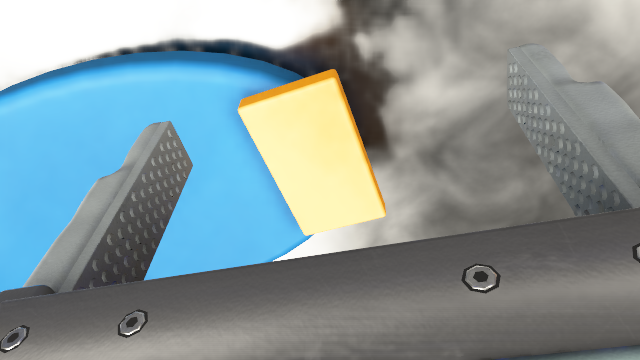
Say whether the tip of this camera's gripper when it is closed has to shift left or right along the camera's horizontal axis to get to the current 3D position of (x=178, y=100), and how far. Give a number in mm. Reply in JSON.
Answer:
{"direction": "left", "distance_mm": 75}

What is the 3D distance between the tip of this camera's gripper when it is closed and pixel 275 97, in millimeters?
64

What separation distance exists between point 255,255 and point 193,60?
0.132 m

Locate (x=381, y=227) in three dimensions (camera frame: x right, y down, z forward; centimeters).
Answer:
(4.2, 3.3, 30.9)

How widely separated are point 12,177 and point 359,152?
0.653ft

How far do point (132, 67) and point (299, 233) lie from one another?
13.2 centimetres

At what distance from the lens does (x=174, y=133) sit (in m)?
0.155

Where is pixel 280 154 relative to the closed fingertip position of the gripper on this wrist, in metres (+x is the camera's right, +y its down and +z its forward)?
(-0.025, 0.010, 0.076)

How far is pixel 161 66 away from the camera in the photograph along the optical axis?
216mm

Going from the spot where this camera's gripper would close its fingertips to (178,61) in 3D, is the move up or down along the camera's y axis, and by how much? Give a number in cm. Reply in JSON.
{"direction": "up", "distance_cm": 3.5}

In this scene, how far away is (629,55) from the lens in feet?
0.752

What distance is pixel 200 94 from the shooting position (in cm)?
22.1

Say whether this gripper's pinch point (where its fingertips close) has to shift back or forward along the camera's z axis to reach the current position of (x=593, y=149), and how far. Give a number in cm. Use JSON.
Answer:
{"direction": "back", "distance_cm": 5.9}

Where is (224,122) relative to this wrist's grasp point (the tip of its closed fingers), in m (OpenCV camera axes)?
(-0.054, -0.007, 0.079)

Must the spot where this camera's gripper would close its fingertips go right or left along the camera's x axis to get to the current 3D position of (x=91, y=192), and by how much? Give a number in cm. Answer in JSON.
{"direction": "left", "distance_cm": 7.0}

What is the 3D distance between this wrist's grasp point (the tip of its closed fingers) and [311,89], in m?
0.057

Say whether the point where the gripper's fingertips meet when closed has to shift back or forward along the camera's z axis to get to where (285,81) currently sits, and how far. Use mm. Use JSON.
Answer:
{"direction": "forward", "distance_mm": 71}

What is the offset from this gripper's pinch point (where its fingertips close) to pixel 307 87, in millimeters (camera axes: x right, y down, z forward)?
(-11, -19, 53)

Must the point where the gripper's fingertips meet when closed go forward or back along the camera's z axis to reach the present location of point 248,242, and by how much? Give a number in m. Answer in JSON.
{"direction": "forward", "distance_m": 0.133}

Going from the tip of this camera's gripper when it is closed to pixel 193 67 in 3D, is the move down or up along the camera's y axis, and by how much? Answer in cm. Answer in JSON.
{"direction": "up", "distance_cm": 3.1}
